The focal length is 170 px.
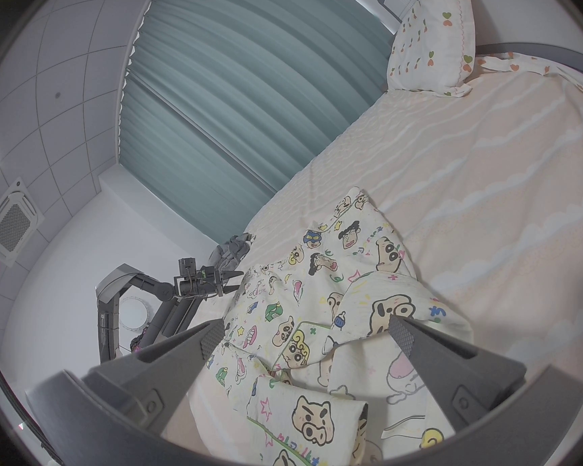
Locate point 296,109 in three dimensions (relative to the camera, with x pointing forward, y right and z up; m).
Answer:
(1.209, 0.028, 0.983)

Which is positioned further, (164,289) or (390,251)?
(164,289)

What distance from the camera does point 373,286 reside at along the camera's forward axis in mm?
149

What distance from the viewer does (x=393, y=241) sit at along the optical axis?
0.579 feet

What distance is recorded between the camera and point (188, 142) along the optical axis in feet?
5.323

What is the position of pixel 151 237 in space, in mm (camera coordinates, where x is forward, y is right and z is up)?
(2255, -2125, -59)

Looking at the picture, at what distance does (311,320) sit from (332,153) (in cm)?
79.8

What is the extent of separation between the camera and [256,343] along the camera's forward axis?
0.967 feet

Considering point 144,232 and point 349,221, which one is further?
point 144,232

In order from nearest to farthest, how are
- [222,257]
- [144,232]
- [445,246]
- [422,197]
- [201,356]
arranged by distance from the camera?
[201,356]
[445,246]
[422,197]
[222,257]
[144,232]

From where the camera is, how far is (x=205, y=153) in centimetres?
167.9

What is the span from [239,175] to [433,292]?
6.219 ft

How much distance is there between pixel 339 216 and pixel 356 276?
0.529ft

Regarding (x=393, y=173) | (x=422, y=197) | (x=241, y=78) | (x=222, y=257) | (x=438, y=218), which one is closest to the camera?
(x=438, y=218)

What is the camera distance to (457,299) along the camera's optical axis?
0.096m

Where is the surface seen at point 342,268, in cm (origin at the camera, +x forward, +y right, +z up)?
(22.5, 6.9, -4.8)

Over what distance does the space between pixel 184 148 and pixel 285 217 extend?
178.9 centimetres

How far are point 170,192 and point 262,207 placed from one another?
64.13 inches

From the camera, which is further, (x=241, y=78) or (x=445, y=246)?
(x=241, y=78)

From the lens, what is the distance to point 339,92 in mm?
1044

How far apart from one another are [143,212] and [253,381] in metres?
3.097

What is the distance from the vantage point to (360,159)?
44.7 cm

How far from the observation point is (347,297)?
0.168m
